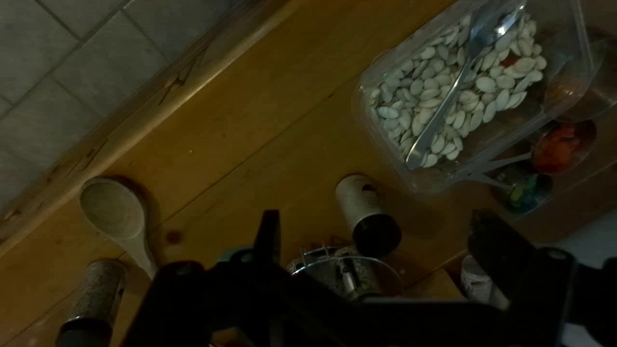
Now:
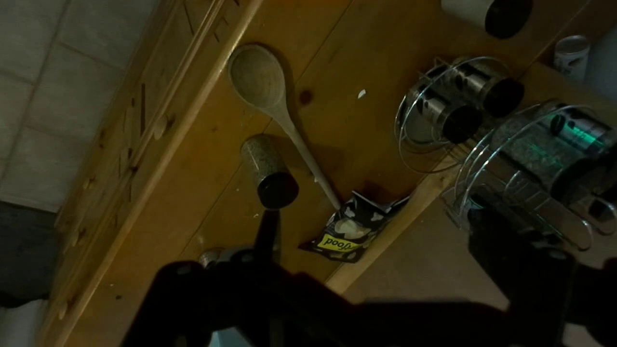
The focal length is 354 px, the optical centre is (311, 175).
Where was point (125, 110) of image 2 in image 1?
[83, 156]
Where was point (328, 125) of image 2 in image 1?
hidden
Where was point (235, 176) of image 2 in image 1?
[78, 292]
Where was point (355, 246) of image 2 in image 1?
out of view
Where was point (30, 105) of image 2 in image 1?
[1, 120]
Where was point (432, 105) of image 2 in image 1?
hidden
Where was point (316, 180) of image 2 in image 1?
hidden
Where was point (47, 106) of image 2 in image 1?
[17, 127]
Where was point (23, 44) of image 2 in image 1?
[19, 68]
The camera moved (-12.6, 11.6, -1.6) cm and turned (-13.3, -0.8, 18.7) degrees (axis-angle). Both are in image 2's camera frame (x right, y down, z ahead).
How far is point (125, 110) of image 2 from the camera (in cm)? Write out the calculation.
In image 1: (83, 156)
Lens distortion: small
Corrected for the turn = (83, 156) rotated by (13.3, 0.8, -18.7) degrees = (79, 149)
Disparity in x = 79 - 125 = -46 px
Pixels from centre = 79 - 311 = -232 px
Depth = (focal length * move right - pixels from centre * move ahead) / disparity = (354 * (-12.6) - (-232) * (-1.6)) / (-46) = (-4460.4 - 371.2) / (-46) = -4831.6 / (-46) = 105.0 cm
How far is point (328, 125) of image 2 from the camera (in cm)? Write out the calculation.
In image 1: hidden, so can't triangulate
Estimated depth: about 46.4 cm
